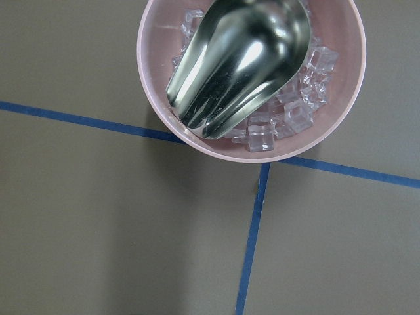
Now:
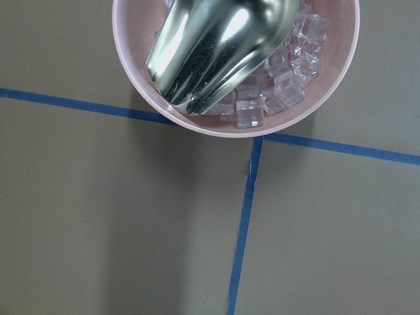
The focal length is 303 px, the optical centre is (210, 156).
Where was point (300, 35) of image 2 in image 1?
[309, 65]
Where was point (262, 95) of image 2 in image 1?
[272, 120]
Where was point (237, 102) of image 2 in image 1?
[249, 127]
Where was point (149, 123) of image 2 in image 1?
[163, 142]
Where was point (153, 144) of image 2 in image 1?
[166, 162]
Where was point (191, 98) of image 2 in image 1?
[207, 123]
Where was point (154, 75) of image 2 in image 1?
[173, 100]
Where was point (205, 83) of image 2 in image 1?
[220, 109]
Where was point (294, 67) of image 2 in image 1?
[303, 95]
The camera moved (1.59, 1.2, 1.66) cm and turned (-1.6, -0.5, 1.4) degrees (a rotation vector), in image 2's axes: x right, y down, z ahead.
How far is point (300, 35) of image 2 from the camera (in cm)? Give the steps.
Match in image 1: (309, 65)
Lens distortion: small
With the camera's turn undone = (309, 65) rotated by (1.6, 0.5, -1.4) degrees = (310, 53)
Disparity in y = 53 - 35 = 18 px
Pixels from centre = 53 - 156 = -103 px
Depth = (focal length * move down - pixels from centre * move ahead) / disparity = (303 * 1.2 - (-103) * 1.66) / 18 = (363.6 - (-170.98)) / 18 = 534.58 / 18 = 29.7 cm
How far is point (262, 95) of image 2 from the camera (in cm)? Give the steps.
Match in image 1: (272, 120)
Lens distortion: small
With the camera's turn undone = (272, 120) rotated by (1.6, 0.5, -1.4) degrees = (274, 110)
Disparity in y = 110 - 95 = 15 px
Pixels from centre = 110 - 156 = -46 px
Depth = (focal length * move down - pixels from centre * move ahead) / disparity = (303 * 1.2 - (-46) * 1.66) / 15 = (363.6 - (-76.36)) / 15 = 439.96 / 15 = 29.3 cm
